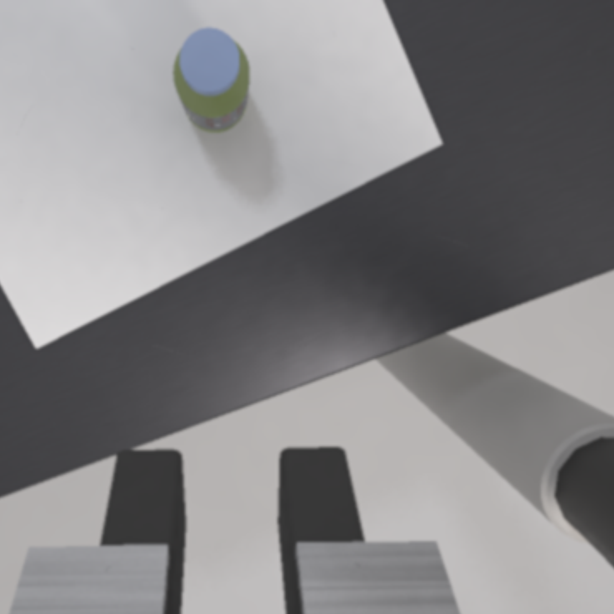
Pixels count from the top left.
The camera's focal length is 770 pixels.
(1) how far ahead of the gripper tips is the bottle along its axis
Use centimeters.
Solution: ~28.6 centimeters.
(2) Say whether the spot at (309, 337) is less than 67 centimeters from the pincer tips.
Solution: Yep.
(3) Along the approach vector, what's the offset from the TCP to the spot at (440, 60) (centimeters)?
Solution: ~40.8 centimeters.
(4) Tell me how much farther the gripper must advance to line up with the spot at (387, 110). Use centimeters.
Solution: ~39.7 centimeters.
(5) Need to know: does aligning with the spot at (440, 60) require a leftward move of the jaws?
Solution: Nope.
(6) Is the target, the spot at (387, 110), left or right of where the fingers are?
Solution: Right.
